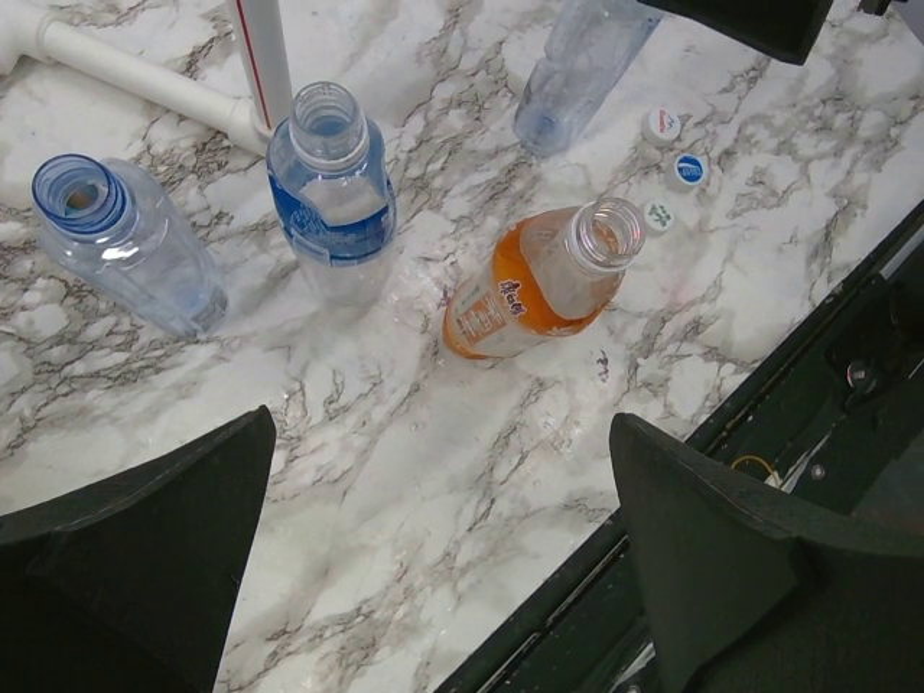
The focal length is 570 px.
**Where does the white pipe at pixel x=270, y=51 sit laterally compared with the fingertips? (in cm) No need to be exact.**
It's 10 cm to the left.

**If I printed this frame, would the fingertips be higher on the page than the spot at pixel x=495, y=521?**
Yes.

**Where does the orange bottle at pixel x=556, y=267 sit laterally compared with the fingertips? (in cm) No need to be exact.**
It's 5 cm to the right.

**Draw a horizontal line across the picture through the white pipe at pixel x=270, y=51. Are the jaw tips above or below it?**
The jaw tips appear below the white pipe at pixel x=270, y=51 in the picture.

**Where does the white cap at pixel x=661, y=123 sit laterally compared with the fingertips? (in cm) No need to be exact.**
It's 18 cm to the right.

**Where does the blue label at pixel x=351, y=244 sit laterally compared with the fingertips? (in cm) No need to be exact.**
It's 5 cm to the left.

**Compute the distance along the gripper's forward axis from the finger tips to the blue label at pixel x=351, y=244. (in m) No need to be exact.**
0.14 m forward.

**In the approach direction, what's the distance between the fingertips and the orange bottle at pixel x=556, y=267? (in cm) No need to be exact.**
The orange bottle at pixel x=556, y=267 is 10 cm ahead.

